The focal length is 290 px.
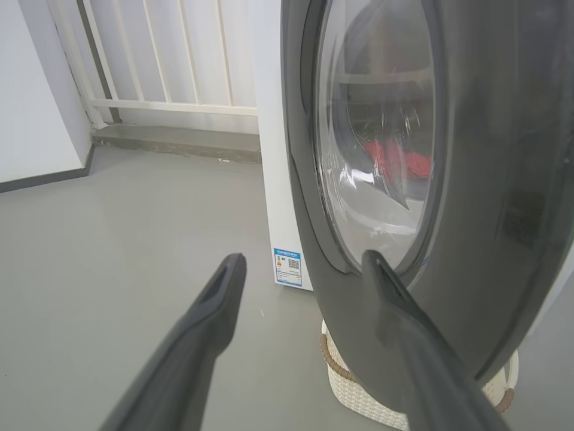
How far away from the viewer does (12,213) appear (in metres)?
1.141

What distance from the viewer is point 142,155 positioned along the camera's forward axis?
1.551 meters

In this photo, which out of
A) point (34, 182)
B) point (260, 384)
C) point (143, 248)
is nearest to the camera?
point (260, 384)

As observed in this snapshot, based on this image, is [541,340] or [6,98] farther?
[6,98]

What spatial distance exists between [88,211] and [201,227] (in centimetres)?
45.3

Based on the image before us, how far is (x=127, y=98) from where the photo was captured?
58.95 inches

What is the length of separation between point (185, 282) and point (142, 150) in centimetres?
102.6

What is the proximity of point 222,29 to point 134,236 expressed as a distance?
877 mm

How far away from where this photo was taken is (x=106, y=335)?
0.675 m

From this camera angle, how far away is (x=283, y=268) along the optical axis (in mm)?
768

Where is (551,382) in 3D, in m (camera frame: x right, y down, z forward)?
(0.537, 0.341, 0.515)

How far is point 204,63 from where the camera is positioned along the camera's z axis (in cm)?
131.0

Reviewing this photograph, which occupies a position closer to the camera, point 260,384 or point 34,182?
point 260,384

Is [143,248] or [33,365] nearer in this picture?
[33,365]

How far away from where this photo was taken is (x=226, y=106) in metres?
1.368

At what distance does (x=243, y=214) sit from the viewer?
107.7cm

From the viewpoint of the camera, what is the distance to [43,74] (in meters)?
1.151

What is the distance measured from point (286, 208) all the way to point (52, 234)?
846 mm

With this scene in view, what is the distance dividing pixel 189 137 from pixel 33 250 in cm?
77.0

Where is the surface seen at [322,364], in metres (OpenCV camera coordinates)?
(0.074, 0.313, 0.594)

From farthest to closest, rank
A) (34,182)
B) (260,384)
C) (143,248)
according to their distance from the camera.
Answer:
(34,182), (143,248), (260,384)

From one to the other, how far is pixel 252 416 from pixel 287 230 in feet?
1.280

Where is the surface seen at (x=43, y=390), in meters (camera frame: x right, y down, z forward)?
(-0.475, 0.341, 0.574)
